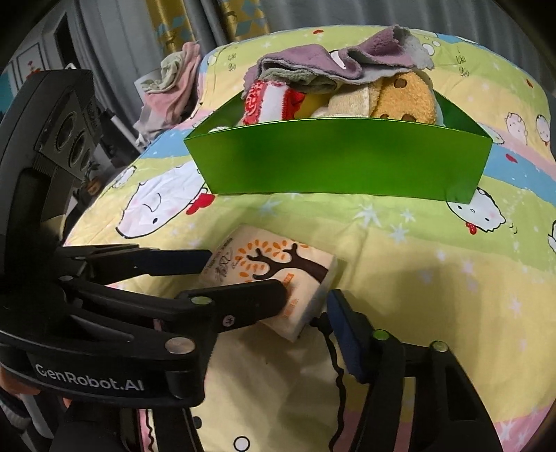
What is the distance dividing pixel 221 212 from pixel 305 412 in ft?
0.594

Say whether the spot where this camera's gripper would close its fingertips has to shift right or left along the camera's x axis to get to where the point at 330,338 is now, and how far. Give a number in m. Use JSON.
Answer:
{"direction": "right", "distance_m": 0.029}

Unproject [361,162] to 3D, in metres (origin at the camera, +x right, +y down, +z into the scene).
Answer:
(0.066, -0.058, 0.149)

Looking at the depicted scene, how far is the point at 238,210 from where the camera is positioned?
19.9 centimetres

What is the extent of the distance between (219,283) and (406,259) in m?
0.122

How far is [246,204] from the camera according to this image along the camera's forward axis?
0.202 meters

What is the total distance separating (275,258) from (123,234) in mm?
227

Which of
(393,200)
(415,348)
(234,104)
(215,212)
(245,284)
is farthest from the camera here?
(234,104)

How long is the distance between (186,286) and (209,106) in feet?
1.753

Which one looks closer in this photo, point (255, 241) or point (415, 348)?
point (415, 348)

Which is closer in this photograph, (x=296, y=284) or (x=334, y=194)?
(x=296, y=284)

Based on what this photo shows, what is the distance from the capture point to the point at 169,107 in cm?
48.3

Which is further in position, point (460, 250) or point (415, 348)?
point (460, 250)

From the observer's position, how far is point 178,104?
49.3 centimetres

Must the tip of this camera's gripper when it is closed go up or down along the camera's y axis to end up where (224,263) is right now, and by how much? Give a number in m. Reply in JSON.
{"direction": "up", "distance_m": 0.021}

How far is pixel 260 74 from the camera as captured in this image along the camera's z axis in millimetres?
167

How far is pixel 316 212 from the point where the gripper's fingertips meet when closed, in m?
0.078

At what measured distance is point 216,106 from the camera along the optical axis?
1.586ft

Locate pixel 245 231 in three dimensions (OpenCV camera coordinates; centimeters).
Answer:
(-2.0, -0.4, 14.1)

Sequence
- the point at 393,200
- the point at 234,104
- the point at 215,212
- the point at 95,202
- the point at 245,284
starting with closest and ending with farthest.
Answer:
1. the point at 245,284
2. the point at 393,200
3. the point at 215,212
4. the point at 234,104
5. the point at 95,202

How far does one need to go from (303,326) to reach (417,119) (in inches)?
6.89

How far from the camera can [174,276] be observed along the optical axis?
0.165 meters

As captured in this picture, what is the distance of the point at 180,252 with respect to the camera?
141mm

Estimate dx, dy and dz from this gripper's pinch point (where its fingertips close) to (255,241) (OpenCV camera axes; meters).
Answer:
(-0.014, -0.034, 0.005)

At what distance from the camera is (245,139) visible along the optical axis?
156 millimetres

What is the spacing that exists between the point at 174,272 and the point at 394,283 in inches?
5.84

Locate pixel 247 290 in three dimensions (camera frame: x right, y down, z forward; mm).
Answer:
(-12, 22, 88)
